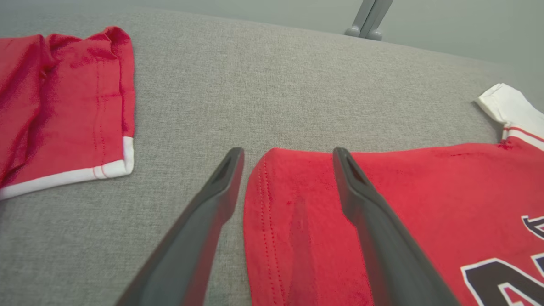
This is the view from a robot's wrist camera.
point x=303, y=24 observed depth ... 0.556 m
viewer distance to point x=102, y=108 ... 0.165 m
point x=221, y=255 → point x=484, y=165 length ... 0.235 m
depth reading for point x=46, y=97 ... 0.164 m
